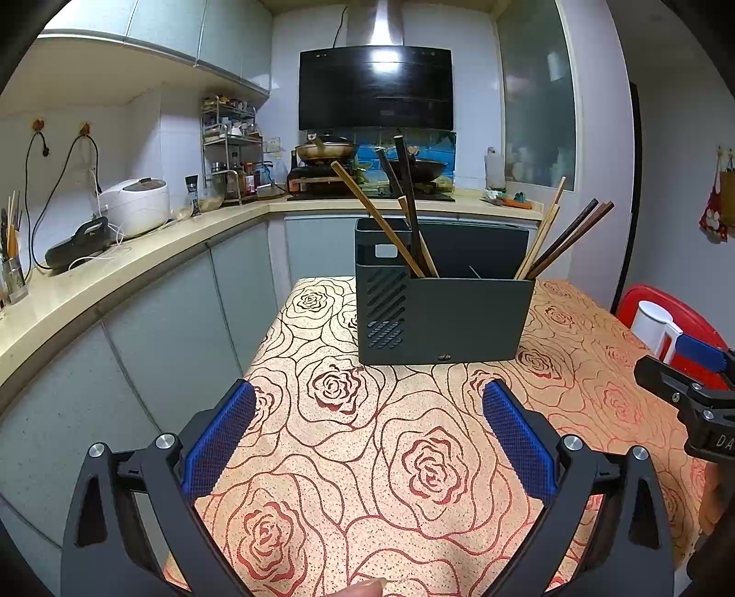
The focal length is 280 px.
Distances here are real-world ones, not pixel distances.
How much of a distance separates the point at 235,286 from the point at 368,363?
0.75m

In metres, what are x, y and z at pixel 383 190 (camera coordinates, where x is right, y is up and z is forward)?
(0.080, 0.561, 1.315)

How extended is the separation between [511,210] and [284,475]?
1.20 meters

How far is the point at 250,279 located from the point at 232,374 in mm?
366

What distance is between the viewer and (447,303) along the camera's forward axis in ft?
0.98

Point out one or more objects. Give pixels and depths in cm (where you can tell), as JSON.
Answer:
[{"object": "dark grey utensil holder", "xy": [460, 317], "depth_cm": 30.6}, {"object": "rice cooker", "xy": [136, 205], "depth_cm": 66.9}, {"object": "kitchen counter", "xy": [115, 271]}, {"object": "rose-patterned table", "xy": [391, 436], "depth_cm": 24.3}]

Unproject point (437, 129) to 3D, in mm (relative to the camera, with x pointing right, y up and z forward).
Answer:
(377, 944, 1284)

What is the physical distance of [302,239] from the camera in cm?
117.0

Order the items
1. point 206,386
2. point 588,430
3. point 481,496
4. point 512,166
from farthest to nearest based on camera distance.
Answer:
point 512,166 > point 206,386 > point 588,430 > point 481,496

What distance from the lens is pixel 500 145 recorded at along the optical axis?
4.472ft

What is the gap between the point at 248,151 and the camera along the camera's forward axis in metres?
1.36

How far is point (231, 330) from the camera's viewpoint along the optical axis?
0.89 m

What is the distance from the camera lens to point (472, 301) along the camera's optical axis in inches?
11.68

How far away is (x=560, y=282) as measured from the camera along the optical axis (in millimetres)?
577

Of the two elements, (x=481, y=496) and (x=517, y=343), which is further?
(x=517, y=343)

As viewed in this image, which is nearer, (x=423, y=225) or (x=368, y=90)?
(x=423, y=225)

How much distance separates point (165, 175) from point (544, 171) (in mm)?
1618

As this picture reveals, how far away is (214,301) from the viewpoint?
785mm
